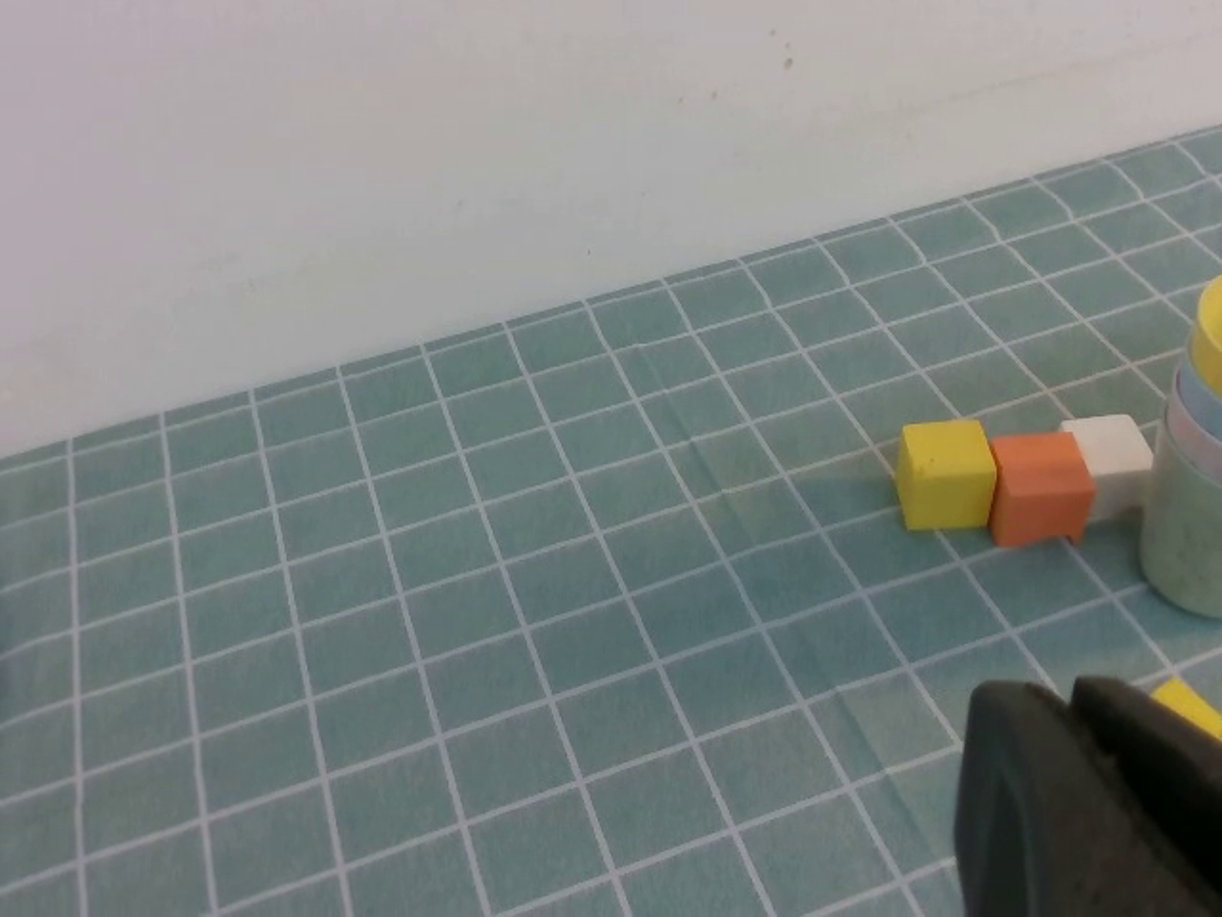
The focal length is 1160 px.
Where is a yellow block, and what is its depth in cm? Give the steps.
Location: (948, 469)
Endpoints: (946, 423), (946, 528)
Apparent size = 528 − 423 = 105 px
Real size ≈ 4.8 cm
Depth = focal length × real size ÷ apparent size = 1160 × 4.8 ÷ 105 = 53.0 cm
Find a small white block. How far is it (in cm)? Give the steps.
Location: (1114, 447)
Endpoints: (1098, 417), (1129, 510)
Apparent size = √((1129 − 1098)² + (510 − 417)²) = 98 px
Real size ≈ 4.4 cm
Depth = focal length × real size ÷ apparent size = 1160 × 4.4 ÷ 98 = 52.1 cm
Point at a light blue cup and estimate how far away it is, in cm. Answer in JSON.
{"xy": [1194, 390], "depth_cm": 43.1}
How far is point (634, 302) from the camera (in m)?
0.67
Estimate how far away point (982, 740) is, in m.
0.11
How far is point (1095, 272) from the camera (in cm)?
66.5
